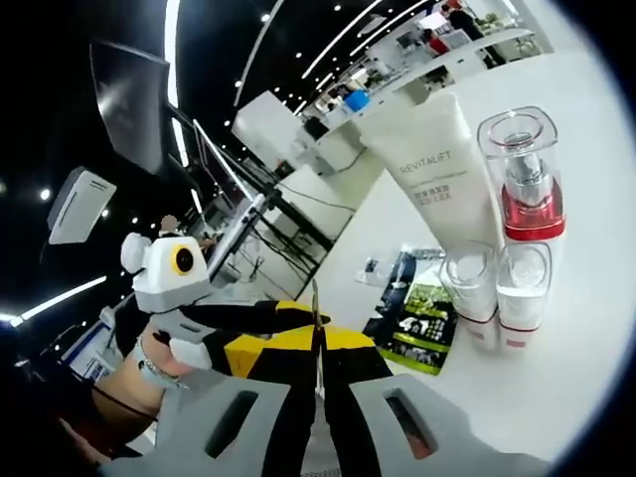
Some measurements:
Could you estimate how far the spot at pixel (x=444, y=75) is from the camera?

The distance between the lens and the spot at pixel (x=444, y=75) is 7.0 feet.

What is the depth value of the spot at pixel (x=404, y=320)?

The estimated depth of the spot at pixel (x=404, y=320) from the camera is 0.7 feet.

i need the depth for the spot at pixel (x=428, y=101)

Looking through the camera, the spot at pixel (x=428, y=101) is about 0.2 feet away.

What's the distance to the spot at pixel (x=349, y=159) from the camera position?

The spot at pixel (x=349, y=159) is at a depth of 11.5 feet.

Please verify whether the lens is less than 20 feet from the spot at pixel (x=258, y=151). Yes or no?

Yes.

In this picture, how far from the camera is the spot at pixel (x=358, y=174)?

The z-distance from the camera to the spot at pixel (x=358, y=174) is 9.9 feet.

Measure the straight-line distance from the spot at pixel (x=258, y=151) to the spot at pixel (x=358, y=174).

The segment joining the spot at pixel (x=258, y=151) and the spot at pixel (x=358, y=174) has a length of 7.6 feet.

